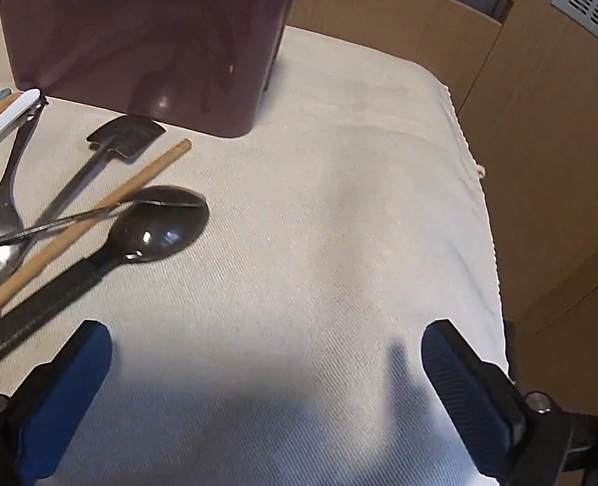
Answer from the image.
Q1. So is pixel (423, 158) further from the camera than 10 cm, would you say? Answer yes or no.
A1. Yes.

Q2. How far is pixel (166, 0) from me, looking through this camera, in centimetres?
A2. From the viewpoint of this photo, pixel (166, 0) is 14 cm away.

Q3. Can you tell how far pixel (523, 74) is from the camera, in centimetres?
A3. From where the picture was taken, pixel (523, 74) is about 33 cm away.

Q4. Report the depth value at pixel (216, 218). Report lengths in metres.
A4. In camera coordinates, pixel (216, 218) has a depth of 0.17 m.

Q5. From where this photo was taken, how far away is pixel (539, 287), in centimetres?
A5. Pixel (539, 287) has a depth from the camera of 63 cm.

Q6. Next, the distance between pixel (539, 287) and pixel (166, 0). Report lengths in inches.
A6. A string stretched from pixel (539, 287) to pixel (166, 0) would measure 30 in.

